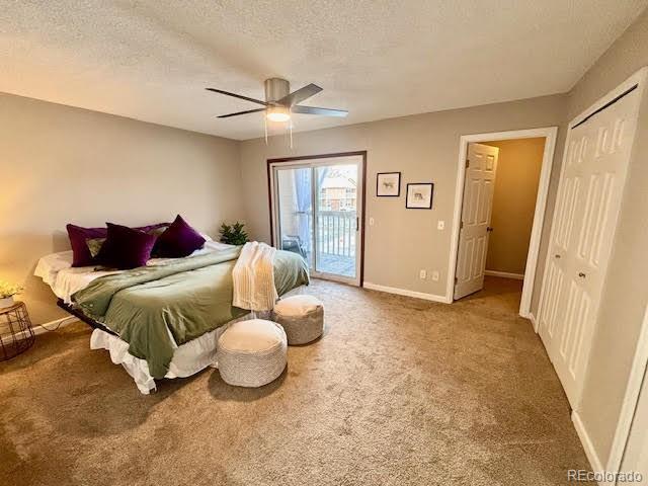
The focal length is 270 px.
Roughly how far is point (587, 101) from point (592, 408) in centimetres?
222

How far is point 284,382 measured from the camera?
6.90 ft

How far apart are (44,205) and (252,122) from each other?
2.49m

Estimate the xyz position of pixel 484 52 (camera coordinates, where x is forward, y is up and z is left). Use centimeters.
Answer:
(187, 133, -112)

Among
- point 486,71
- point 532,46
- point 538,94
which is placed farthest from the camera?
point 538,94

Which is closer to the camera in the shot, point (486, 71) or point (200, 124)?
point (486, 71)

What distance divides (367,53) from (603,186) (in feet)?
5.85

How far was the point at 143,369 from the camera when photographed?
6.40 feet

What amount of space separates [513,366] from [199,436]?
2468mm

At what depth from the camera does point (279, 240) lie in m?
5.05

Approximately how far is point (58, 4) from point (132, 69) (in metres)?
0.72

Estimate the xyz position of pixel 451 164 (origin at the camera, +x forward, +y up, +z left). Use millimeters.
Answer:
(3281, 963, -1559)

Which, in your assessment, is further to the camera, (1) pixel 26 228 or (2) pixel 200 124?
(2) pixel 200 124

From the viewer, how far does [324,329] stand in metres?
2.91

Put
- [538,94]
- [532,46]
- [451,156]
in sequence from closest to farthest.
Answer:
1. [532,46]
2. [538,94]
3. [451,156]

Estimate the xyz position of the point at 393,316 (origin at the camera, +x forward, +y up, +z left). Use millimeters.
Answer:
(3195, -877, -828)

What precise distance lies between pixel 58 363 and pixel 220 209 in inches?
117

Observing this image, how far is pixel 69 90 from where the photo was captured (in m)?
2.49

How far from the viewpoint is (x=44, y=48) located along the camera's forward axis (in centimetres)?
178

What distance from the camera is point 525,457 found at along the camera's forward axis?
4.94ft

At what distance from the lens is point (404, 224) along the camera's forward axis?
12.1ft

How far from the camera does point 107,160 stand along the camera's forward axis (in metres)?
3.28

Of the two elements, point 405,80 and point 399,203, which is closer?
point 405,80
